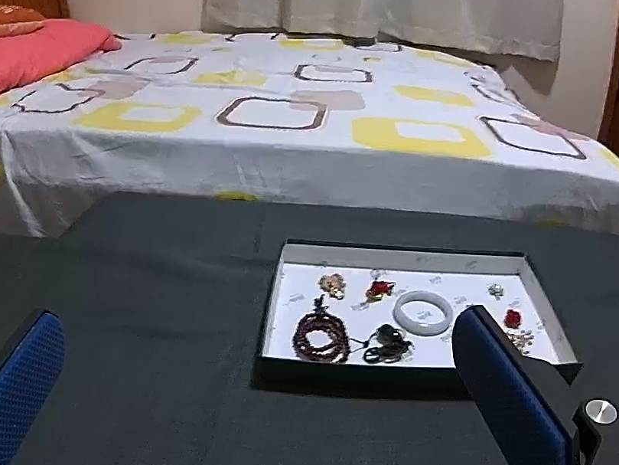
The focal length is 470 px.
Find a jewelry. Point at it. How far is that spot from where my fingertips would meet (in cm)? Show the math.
Where the fingertips would meet: pixel (259, 304), depth ≈ 13.1 cm
Jewelry: pixel (320, 320), depth ≈ 49.4 cm
Ahead = object depth − fingertip depth = 49.4 − 13.1 = 36.3 cm
Right of the fingertips ≈ 6.6 cm
Down from the fingertips ≈ 11.6 cm
Distance = √(ahead² + right² + down²) = √(36.3² + 6.6² + 11.6²) = 38.7 cm
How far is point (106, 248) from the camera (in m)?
0.615
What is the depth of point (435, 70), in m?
1.587
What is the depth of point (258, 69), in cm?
140.7
